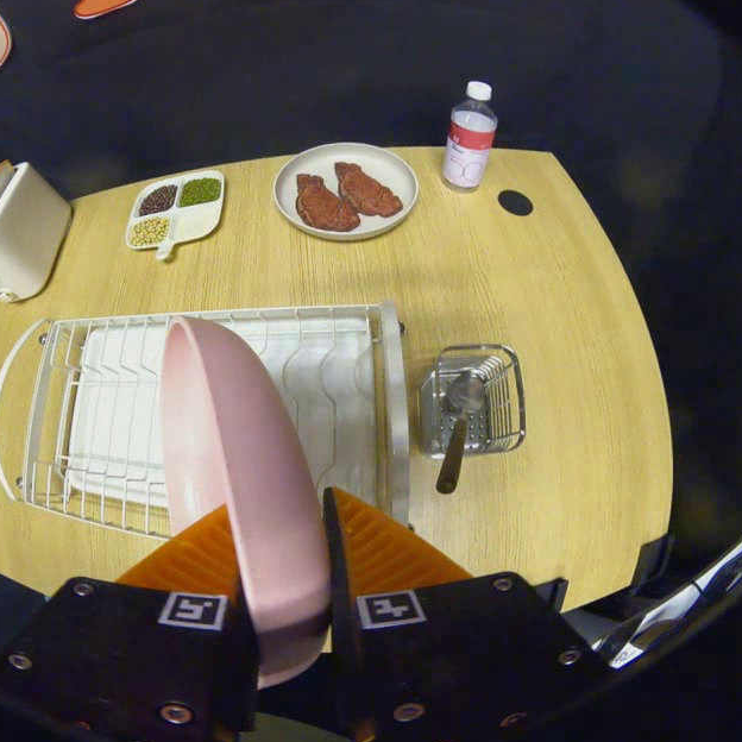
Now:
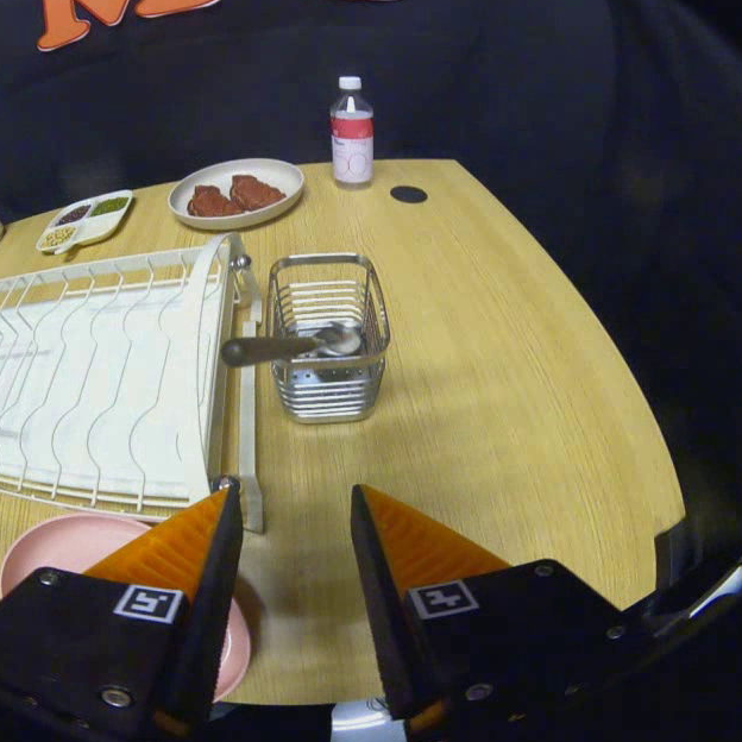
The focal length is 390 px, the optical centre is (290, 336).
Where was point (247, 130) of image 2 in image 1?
[346, 106]
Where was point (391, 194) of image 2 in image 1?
[499, 201]
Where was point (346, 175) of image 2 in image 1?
[459, 179]
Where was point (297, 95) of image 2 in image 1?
[404, 75]
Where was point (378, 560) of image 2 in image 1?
on the gripper
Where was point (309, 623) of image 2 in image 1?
hidden
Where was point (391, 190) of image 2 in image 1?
[499, 196]
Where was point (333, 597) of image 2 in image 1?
hidden
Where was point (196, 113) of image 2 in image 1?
[288, 86]
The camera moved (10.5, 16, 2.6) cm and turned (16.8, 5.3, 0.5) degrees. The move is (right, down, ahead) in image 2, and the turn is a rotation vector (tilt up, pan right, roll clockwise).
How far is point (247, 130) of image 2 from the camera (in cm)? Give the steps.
Match in image 1: (346, 106)
Lens distortion: too large to triangulate
Depth by eye ≈ 58.6 cm
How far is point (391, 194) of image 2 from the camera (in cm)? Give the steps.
Match in image 1: (499, 201)
Lens distortion: too large to triangulate
Depth by eye ≈ 50.8 cm
